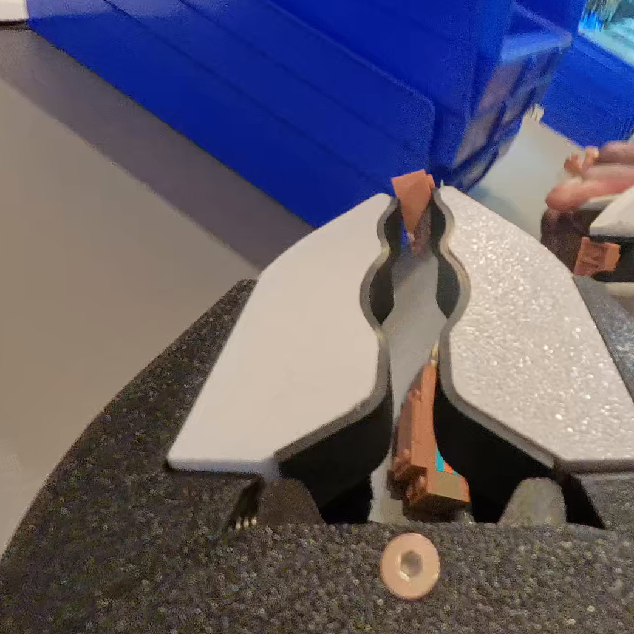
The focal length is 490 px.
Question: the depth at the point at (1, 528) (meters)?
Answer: 0.157m.

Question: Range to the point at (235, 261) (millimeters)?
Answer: 242mm.

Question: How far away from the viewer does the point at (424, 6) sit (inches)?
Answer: 6.7in.

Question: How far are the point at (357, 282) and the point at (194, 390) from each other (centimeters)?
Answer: 3.4cm.

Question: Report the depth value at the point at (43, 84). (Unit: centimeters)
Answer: 29.1cm.

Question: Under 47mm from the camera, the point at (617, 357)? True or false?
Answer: False.

